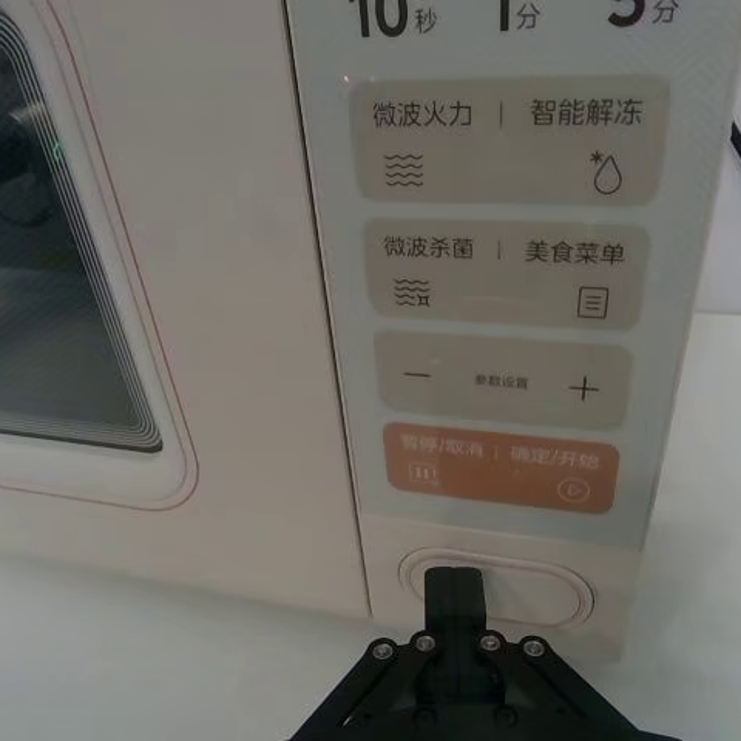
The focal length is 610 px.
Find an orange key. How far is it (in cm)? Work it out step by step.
Location: (502, 468)
Edges: (386, 457), (616, 480)
Size in the image = sqrt((616 - 386)^2 + (480 - 457)^2) = 231 px
True size ≈ 5.9 cm
Depth = focal length * true size / size in the image = 610 * 5.9 / 231 = 15.6 cm
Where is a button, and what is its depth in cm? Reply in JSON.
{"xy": [550, 592], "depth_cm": 17.7}
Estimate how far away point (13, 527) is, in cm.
22.1
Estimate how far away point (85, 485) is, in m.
0.202
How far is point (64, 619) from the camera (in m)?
0.229
